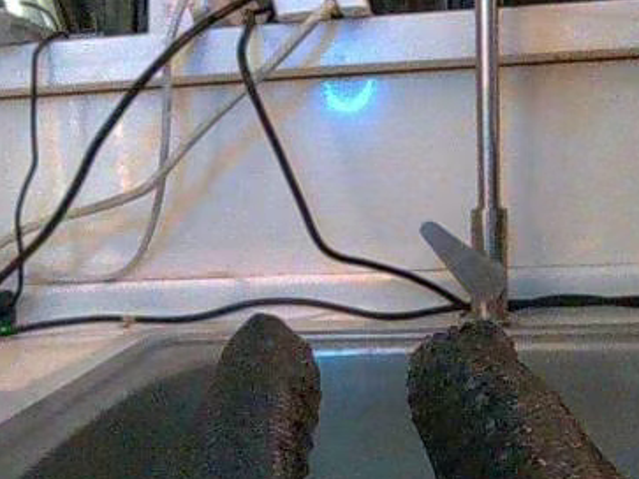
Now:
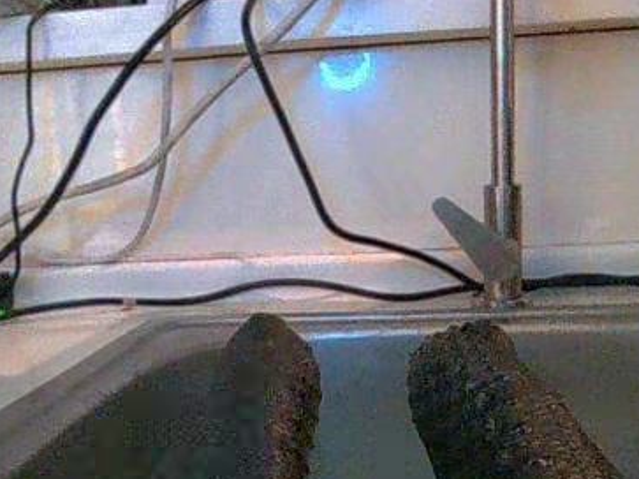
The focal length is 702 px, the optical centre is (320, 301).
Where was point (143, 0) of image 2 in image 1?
[144, 29]
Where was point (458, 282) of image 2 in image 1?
[446, 302]
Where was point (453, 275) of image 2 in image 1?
[441, 295]
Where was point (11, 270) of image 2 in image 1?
[14, 288]
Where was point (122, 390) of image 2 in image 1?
[119, 404]
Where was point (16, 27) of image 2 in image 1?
[22, 54]
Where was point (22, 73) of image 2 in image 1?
[27, 98]
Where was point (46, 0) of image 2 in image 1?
[52, 29]
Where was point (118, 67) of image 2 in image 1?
[120, 93]
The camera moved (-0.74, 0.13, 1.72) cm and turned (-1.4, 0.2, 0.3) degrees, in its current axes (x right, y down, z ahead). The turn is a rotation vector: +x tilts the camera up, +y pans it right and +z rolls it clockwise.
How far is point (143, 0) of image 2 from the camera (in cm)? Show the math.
In image 1: (144, 29)
Lens distortion: small
With the camera's turn undone = (144, 29) rotated by (1.4, -0.2, -0.3) degrees = (138, 10)
Disparity in y = 10 - 0 = 10 px
Pixels from centre = 10 - 301 = -291 px
Depth = (focal length · move down - pixels from centre · move ahead) / disparity = (702 · 0.13 - (-291) · 1.72) / 10 = (91.26 - (-500.52)) / 10 = 591.78 / 10 = 59.2 cm
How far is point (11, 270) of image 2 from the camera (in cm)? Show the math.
In image 1: (14, 288)
Lens distortion: small
With the camera's turn undone = (14, 288) rotated by (1.4, -0.2, -0.3) degrees = (11, 272)
Disparity in y = 272 - 270 = 2 px, too small to triangulate
Estimated depth ≈ 59.1 cm
